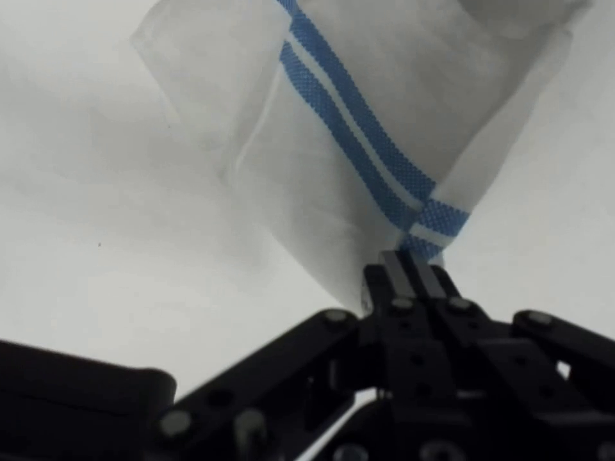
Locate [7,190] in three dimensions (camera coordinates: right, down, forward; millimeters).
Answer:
(-234, -31, 372)

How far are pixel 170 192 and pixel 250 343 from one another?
0.611 ft

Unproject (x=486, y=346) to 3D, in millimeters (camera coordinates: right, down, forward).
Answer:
(40, 26, 104)

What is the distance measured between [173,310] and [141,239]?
8.6 cm

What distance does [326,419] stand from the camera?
119 mm

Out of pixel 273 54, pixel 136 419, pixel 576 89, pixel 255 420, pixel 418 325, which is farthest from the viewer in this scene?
pixel 576 89

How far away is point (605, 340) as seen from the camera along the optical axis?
11.4 centimetres

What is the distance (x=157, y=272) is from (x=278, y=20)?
0.795ft

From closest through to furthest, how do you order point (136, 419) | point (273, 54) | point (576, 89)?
point (136, 419)
point (273, 54)
point (576, 89)

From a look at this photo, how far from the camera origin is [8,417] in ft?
0.629

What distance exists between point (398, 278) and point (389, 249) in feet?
0.152

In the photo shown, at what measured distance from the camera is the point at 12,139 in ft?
1.139

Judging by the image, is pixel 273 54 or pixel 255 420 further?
pixel 273 54

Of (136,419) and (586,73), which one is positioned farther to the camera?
(586,73)

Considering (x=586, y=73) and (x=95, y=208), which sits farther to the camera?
(x=95, y=208)

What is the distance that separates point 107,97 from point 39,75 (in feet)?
0.145

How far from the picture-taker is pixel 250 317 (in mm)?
460

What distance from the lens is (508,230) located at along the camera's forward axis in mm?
406

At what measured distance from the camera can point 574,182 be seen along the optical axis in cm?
38.1

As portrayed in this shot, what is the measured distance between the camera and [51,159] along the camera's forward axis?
1.172ft

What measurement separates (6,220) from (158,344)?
180mm

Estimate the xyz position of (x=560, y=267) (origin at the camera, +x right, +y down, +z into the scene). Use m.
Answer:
(0.234, 0.035, 0.432)

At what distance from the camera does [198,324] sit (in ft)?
1.517
